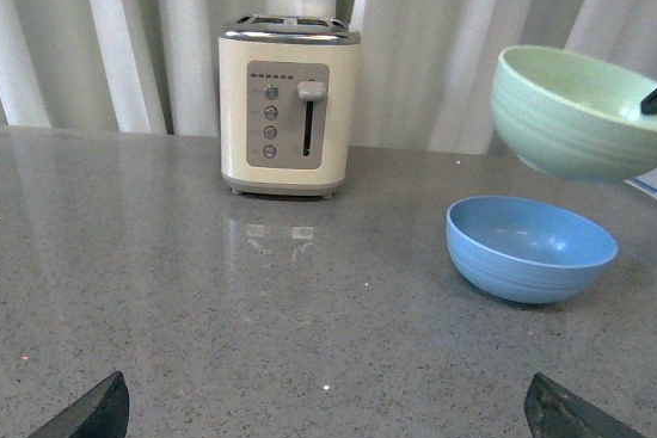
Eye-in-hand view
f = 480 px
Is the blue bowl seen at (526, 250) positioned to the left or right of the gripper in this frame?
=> right
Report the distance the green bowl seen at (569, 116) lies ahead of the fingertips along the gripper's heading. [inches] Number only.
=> 9.2
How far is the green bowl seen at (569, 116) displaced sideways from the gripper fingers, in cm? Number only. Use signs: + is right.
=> 17.4
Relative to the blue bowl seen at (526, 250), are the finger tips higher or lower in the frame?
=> lower
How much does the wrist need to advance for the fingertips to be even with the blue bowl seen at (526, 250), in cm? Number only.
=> 33.2
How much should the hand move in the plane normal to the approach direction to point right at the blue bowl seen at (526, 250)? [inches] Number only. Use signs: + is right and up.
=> (9.0, -4.9)
